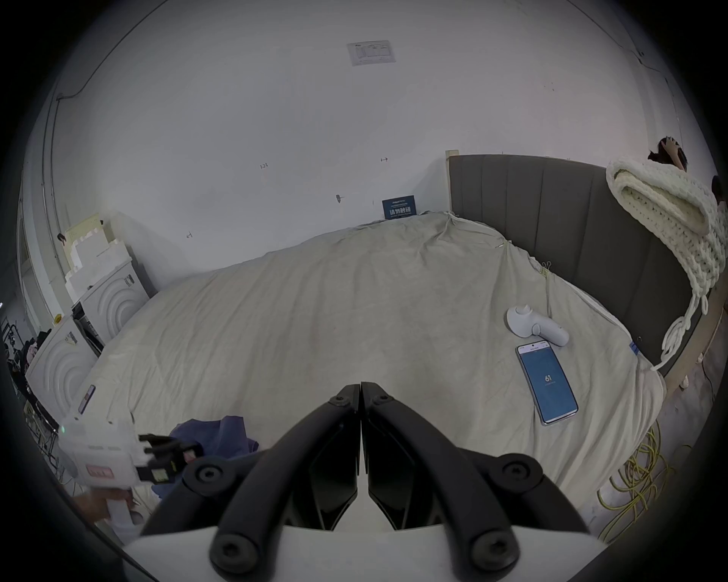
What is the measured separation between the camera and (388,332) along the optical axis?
0.425 meters

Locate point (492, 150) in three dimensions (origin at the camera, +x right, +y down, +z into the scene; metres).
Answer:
(0.753, -0.834, 0.945)

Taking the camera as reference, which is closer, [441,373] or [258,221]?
[441,373]

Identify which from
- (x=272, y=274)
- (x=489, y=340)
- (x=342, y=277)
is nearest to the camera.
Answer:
(x=489, y=340)

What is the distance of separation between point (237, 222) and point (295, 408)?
3.690 feet

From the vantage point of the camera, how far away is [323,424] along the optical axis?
0.067 meters

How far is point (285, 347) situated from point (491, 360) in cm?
41.2

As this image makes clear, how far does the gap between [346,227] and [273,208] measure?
420mm

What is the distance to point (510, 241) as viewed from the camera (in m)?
0.559

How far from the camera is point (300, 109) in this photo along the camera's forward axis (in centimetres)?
79.2

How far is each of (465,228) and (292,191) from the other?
0.858m

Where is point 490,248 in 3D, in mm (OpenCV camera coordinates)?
(389, -134, 588)

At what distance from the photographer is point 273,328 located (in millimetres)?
506

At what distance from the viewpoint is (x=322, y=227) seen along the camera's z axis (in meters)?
1.134

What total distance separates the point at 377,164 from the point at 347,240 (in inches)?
17.77

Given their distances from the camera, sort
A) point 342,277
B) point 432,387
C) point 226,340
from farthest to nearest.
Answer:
point 342,277
point 226,340
point 432,387

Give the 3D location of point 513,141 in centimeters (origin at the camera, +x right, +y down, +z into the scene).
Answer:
(92.4, -92.9, 90.3)

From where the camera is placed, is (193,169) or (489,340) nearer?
(489,340)

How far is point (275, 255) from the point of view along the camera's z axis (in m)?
1.015

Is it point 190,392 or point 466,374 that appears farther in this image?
point 190,392

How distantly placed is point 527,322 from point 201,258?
1609 millimetres

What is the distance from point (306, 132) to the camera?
0.863m

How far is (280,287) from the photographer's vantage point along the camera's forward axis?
68.8 cm
